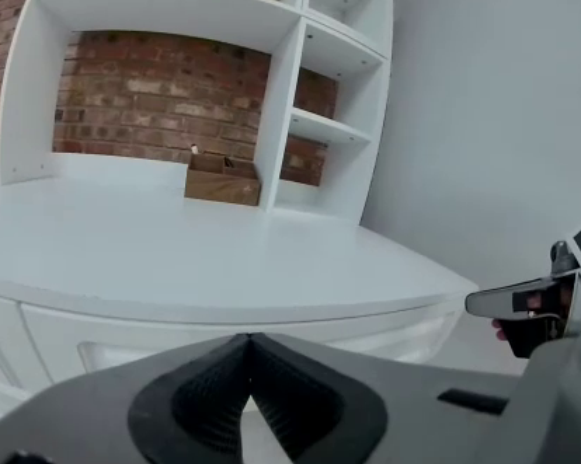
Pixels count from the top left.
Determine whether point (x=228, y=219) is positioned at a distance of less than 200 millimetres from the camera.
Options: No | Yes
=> No
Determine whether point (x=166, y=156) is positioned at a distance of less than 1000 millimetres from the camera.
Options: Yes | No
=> Yes
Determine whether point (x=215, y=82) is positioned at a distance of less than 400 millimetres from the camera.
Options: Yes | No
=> No
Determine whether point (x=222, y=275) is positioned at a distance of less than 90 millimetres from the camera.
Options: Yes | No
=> No
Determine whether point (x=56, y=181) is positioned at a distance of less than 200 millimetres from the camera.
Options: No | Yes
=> No
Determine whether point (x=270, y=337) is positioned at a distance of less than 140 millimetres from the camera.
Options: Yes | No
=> Yes
